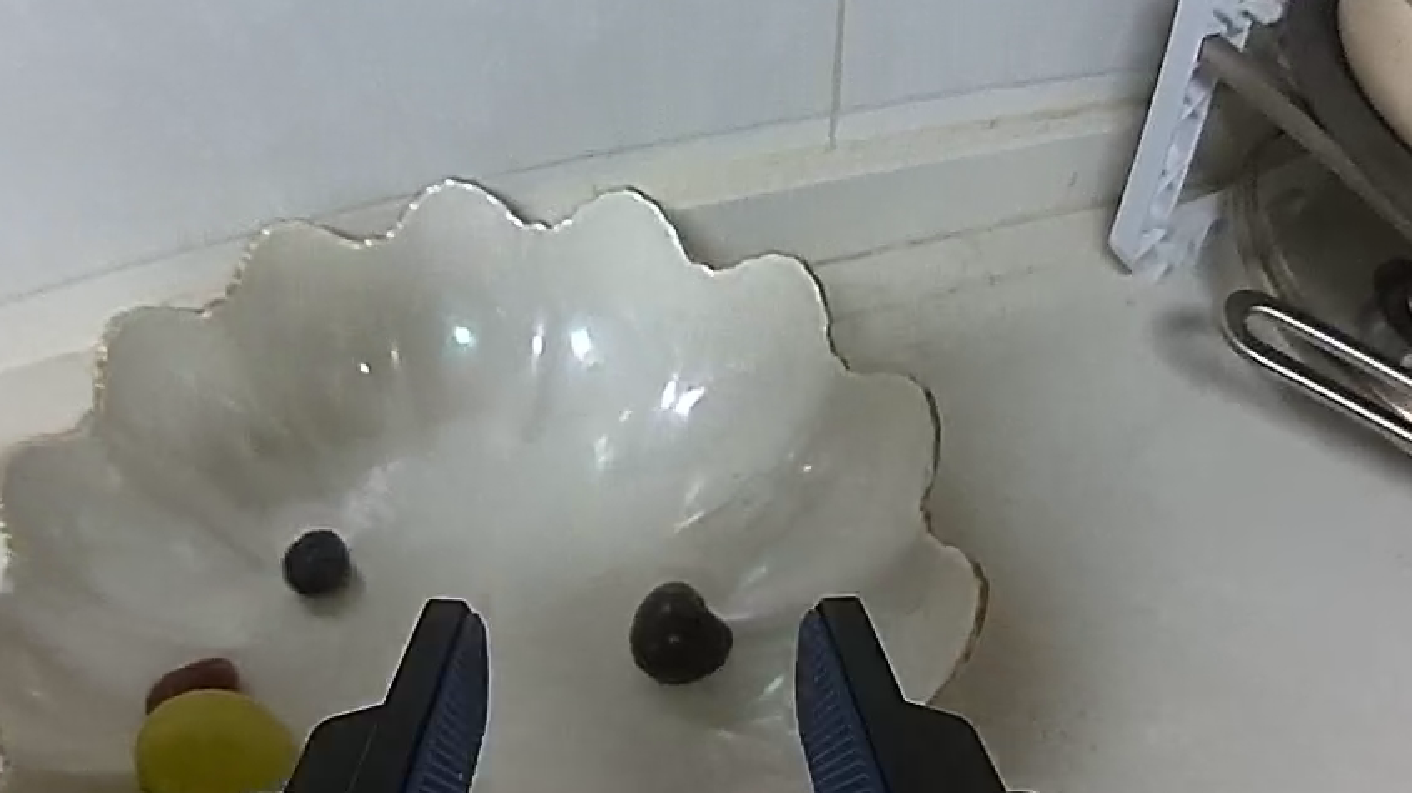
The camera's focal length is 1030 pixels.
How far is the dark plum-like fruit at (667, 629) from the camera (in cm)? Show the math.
Physical size ≈ 2.9 cm
Opposite edges: (640, 602), (711, 673)
Size in pixels = √((711 − 640)² + (673 − 602)²) = 100 px
Depth = focal length × physical size / size in pixels = 1030 × 2.9 / 100 = 29.9 cm
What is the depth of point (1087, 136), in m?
0.408
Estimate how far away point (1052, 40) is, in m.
0.384
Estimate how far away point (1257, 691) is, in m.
0.278
